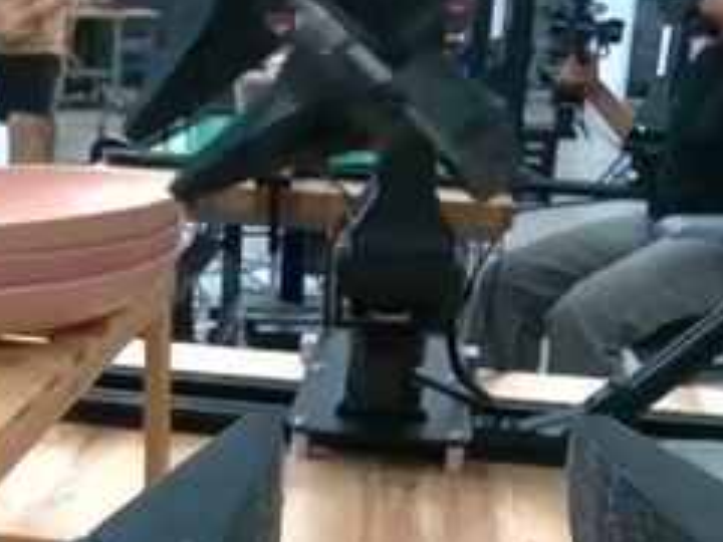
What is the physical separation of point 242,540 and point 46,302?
0.964 ft

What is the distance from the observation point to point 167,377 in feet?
1.708

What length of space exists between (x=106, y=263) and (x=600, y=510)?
302 millimetres

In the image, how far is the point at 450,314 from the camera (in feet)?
2.178

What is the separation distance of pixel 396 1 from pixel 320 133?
53 mm

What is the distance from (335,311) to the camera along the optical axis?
67.1 centimetres

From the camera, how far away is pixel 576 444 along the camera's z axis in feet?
0.331

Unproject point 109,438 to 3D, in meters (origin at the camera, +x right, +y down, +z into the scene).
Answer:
(-0.179, 0.119, 0.687)

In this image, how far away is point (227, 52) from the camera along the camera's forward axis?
0.370 m

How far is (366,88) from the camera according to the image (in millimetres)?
330

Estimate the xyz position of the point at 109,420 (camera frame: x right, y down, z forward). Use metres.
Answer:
(-0.185, 0.110, 0.714)

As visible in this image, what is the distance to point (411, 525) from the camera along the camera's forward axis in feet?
1.976

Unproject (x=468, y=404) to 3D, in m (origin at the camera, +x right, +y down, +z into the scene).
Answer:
(0.079, 0.100, 0.725)

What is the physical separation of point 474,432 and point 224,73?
40.5 cm

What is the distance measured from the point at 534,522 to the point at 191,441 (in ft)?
0.806

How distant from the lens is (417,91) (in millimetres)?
311

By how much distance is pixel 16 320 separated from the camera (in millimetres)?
349
